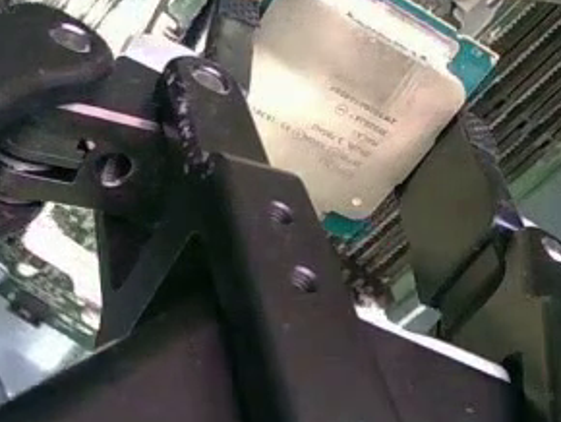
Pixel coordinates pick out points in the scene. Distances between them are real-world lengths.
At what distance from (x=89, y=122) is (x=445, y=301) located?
68 millimetres

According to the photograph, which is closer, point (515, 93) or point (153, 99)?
point (153, 99)

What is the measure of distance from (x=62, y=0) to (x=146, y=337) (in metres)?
0.15

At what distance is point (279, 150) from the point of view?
154 millimetres

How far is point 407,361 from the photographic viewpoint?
3.56 inches

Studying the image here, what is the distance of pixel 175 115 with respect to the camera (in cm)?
10.4

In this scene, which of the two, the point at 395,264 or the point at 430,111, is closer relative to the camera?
the point at 430,111

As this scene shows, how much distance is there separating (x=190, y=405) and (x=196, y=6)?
0.16m

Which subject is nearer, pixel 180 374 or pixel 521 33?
pixel 180 374

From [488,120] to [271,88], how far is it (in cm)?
10.6

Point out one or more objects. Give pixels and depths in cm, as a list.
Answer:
- cpu (362, 109): 14.9 cm

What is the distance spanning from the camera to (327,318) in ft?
0.26

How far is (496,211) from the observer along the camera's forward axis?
13.0 cm

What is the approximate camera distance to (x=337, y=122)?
0.15 metres

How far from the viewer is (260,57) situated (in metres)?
0.14

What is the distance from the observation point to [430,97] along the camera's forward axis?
0.15m

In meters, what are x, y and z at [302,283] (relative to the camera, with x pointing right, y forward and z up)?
(0.002, 0.083, -0.008)

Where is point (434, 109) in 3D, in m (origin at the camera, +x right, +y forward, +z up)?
(0.030, 0.149, 0.020)
